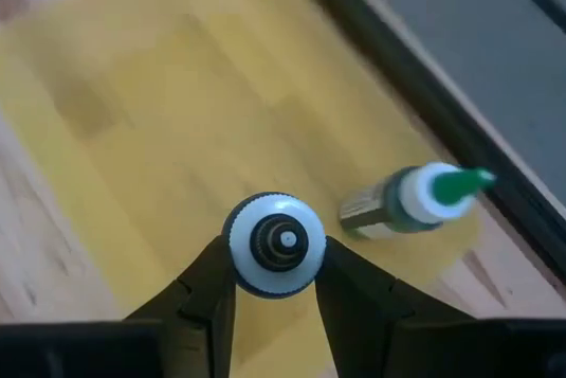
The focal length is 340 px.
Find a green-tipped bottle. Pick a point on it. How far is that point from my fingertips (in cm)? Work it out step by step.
Where the fingertips would meet: pixel (274, 247), depth: about 10.9 cm
Green-tipped bottle: pixel (424, 197), depth: about 15.7 cm
Ahead = object depth - fingertip depth = 15.7 - 10.9 = 4.8 cm
Right of the fingertips: about 7.4 cm
Down from the fingertips: about -1.5 cm
Distance = sqrt(ahead^2 + right^2 + down^2) = sqrt(4.8^2 + 7.4^2 + (-1.5)^2) = 8.9 cm
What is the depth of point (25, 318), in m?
0.225
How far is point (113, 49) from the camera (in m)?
0.269
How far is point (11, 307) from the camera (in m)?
0.226
